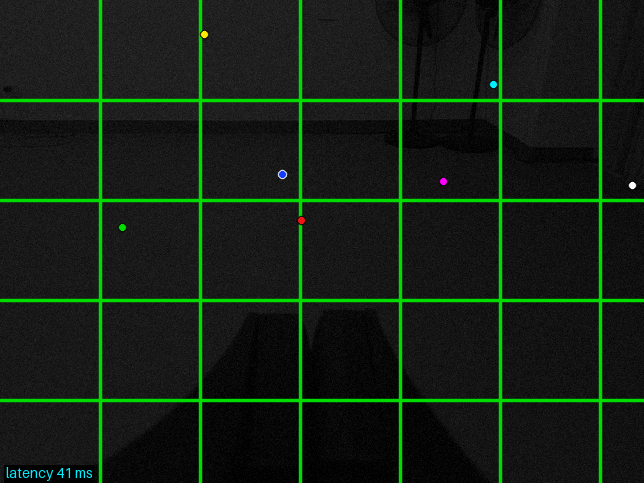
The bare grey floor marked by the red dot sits 2.34 m from the camera.
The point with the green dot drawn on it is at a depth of 2.23 m.
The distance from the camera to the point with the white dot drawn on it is 2.85 m.
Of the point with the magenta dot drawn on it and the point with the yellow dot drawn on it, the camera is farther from the point with the yellow dot drawn on it.
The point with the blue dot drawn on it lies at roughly 2.90 m from the camera.
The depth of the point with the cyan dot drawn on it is 3.57 m.
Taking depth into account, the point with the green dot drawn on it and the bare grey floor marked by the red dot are 0.80 m apart.
